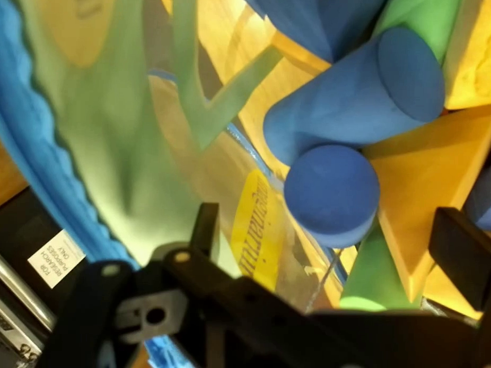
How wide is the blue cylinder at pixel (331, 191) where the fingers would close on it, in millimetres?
44
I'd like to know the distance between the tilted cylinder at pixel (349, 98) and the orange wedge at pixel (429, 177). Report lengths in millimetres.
63
